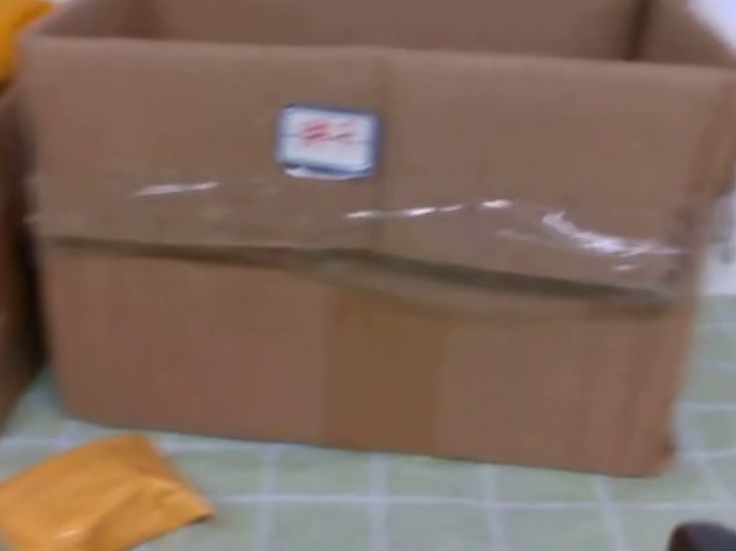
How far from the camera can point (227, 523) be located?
471 millimetres

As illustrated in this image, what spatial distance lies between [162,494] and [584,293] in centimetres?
18.7

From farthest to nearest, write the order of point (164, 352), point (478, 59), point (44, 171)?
point (164, 352) → point (44, 171) → point (478, 59)

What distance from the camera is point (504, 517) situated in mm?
483

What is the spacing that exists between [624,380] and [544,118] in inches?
4.93

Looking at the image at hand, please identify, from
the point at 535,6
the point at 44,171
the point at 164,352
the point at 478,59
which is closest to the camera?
the point at 478,59

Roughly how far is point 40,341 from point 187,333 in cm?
10.7

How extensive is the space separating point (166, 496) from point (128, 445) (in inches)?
1.39

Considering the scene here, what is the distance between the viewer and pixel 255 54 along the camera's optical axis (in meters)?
0.42

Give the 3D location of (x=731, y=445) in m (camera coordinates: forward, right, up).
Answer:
(0.539, 0.164, -0.078)

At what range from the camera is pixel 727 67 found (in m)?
0.44

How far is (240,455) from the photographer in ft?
1.68

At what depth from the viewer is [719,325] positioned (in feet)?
2.10

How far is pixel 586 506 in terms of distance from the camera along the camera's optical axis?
0.49m

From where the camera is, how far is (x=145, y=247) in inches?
18.77

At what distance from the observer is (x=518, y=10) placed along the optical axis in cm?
58.7

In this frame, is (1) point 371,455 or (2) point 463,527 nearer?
(2) point 463,527

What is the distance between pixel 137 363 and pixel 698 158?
0.25 meters

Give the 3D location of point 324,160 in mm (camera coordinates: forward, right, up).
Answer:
(439, -17, 44)

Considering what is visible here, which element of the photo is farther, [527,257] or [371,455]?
[371,455]

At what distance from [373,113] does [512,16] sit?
0.19 m

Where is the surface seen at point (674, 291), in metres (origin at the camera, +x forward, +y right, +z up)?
(0.456, 0.118, -0.006)
